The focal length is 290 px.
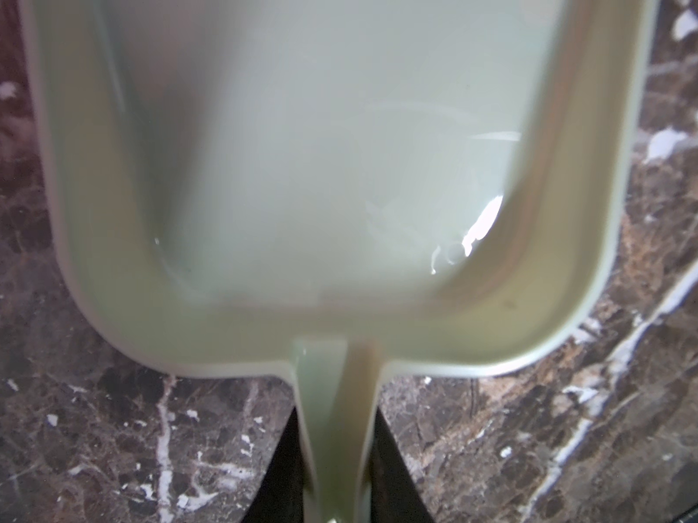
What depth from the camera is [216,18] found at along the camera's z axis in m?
0.071

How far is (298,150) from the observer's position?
0.081 meters

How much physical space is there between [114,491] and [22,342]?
8.0 cm

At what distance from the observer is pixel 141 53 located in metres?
0.073

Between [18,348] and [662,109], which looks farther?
[18,348]

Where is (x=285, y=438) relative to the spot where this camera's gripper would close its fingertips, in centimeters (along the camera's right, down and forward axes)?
(-1.2, -0.4, -1.5)

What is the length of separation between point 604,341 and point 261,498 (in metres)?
0.124

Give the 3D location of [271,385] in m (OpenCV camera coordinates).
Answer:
(-0.031, 0.045, 0.116)

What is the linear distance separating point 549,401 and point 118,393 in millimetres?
174

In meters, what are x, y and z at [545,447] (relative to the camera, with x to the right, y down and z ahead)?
(0.084, 0.075, 0.132)

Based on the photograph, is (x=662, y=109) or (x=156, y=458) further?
(x=156, y=458)

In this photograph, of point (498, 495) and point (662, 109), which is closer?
point (662, 109)

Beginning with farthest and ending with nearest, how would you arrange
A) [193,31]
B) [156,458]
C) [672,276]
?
[156,458] > [672,276] > [193,31]

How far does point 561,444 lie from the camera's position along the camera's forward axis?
13.2 cm

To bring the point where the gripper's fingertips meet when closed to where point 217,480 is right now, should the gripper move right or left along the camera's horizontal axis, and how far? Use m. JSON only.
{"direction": "left", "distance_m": 0.056}

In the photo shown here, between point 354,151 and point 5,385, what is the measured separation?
16.2 cm

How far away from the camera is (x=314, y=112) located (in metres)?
0.078

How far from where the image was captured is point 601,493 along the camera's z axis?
0.472ft

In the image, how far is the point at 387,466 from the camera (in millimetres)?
70

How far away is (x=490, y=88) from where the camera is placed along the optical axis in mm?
78

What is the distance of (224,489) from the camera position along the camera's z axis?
138mm

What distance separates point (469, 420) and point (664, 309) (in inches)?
3.07

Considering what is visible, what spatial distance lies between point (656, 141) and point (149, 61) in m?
0.142

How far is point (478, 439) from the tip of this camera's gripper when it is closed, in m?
0.073

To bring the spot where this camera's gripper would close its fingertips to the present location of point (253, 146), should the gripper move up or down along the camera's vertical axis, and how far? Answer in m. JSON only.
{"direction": "up", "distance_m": 0.078}

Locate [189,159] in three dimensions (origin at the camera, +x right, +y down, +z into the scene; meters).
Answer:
(-0.045, -0.027, 0.081)

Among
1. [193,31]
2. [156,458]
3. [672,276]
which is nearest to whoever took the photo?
[193,31]
